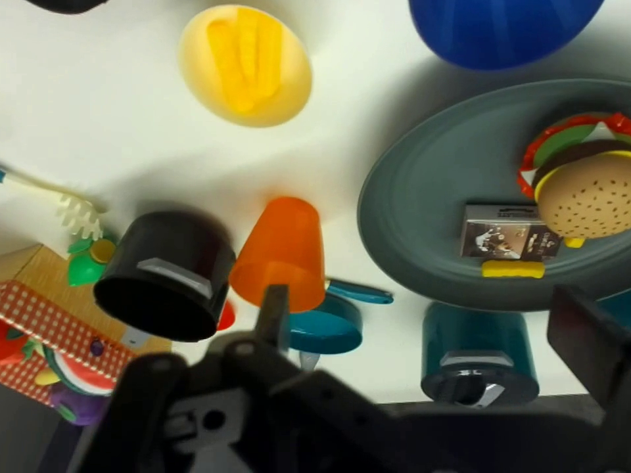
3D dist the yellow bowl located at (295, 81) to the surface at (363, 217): 0.131 metres
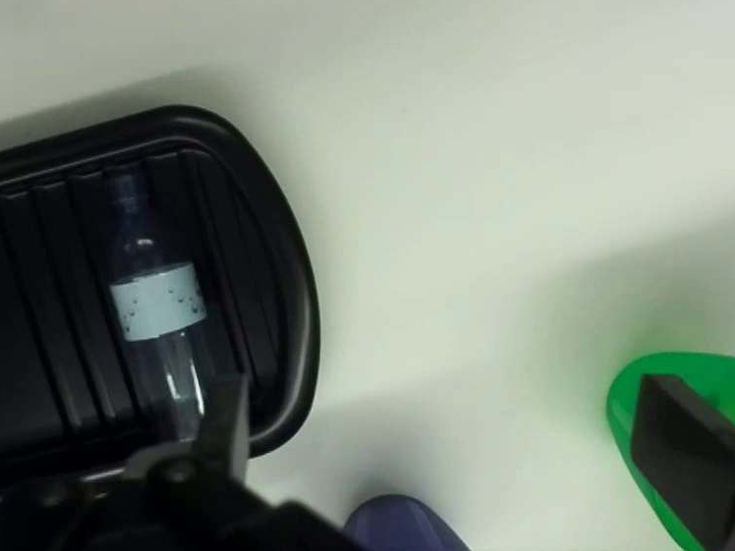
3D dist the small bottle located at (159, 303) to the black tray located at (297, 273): 0.059 metres
